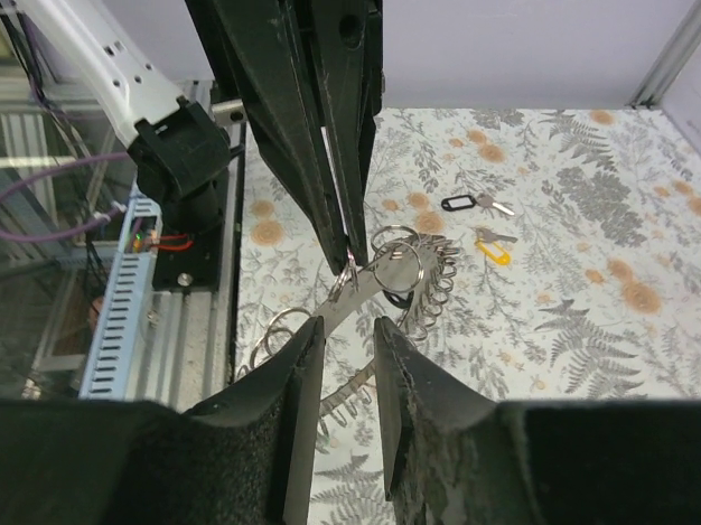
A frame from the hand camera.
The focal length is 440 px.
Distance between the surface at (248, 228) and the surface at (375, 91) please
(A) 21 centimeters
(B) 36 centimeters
(B) 36 centimeters
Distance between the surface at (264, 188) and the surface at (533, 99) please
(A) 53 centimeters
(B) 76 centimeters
(A) 53 centimeters
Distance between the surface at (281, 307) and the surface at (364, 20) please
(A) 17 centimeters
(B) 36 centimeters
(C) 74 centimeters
(B) 36 centimeters
